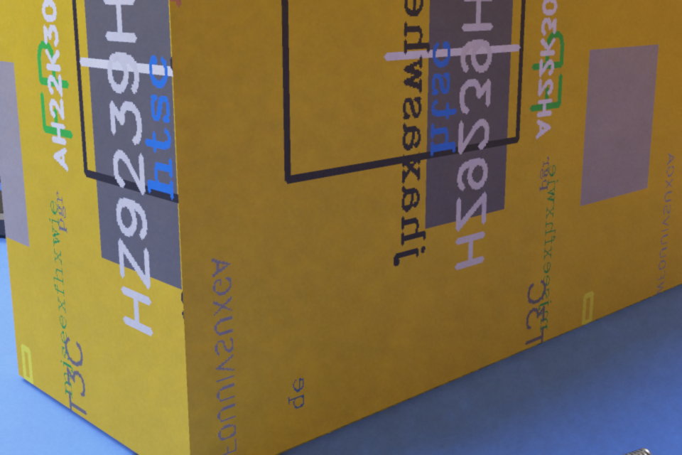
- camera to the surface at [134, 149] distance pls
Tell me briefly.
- 14.0 cm, roughly.
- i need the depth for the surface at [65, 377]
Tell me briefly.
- Depth: 17.2 cm.
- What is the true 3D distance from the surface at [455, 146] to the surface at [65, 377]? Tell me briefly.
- ~8.3 cm
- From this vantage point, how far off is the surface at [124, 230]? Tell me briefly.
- Its depth is about 14.6 cm.
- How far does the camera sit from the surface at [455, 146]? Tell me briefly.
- Looks like 17.3 cm.
